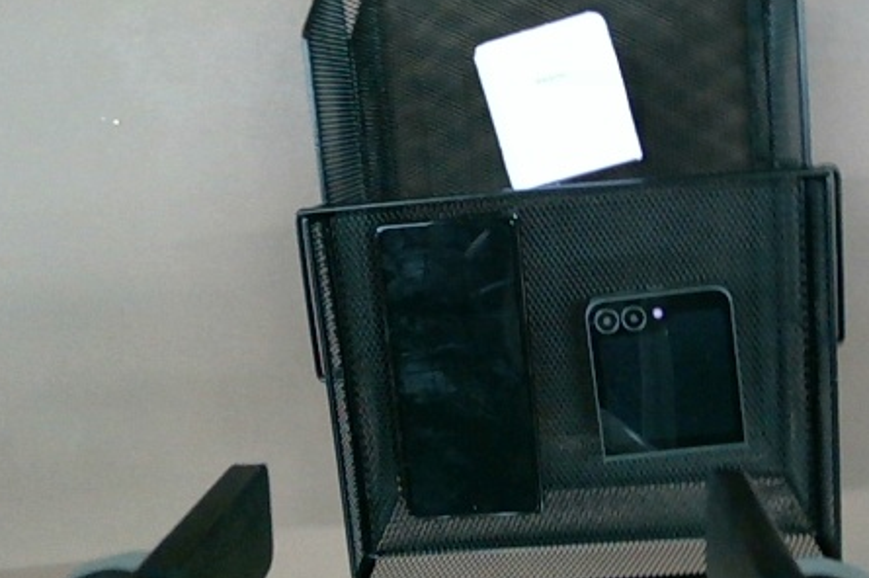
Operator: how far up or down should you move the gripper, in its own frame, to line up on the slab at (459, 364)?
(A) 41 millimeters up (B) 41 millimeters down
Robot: (B) 41 millimeters down
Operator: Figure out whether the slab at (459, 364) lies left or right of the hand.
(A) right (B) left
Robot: (B) left
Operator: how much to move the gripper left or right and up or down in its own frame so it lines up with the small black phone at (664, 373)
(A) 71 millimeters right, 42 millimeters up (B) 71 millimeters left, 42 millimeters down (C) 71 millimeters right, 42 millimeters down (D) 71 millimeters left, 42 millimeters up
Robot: (C) 71 millimeters right, 42 millimeters down
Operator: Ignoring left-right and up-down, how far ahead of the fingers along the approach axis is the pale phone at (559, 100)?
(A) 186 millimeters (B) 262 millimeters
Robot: (B) 262 millimeters
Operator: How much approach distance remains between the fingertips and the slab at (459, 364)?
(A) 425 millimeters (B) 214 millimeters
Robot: (B) 214 millimeters
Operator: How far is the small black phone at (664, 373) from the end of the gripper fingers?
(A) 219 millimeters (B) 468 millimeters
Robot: (A) 219 millimeters
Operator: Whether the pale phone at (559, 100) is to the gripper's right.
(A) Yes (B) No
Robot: (A) Yes
